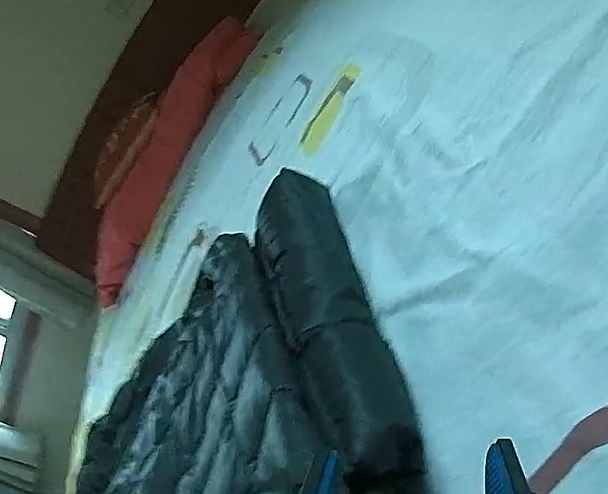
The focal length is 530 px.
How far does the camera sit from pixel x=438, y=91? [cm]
30.7 cm

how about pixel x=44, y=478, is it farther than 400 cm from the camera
No

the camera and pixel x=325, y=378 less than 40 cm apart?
Yes

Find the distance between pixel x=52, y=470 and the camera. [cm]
245.3 cm

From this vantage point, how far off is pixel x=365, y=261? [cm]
28.8 cm

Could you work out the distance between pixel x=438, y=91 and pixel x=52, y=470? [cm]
287.3 cm

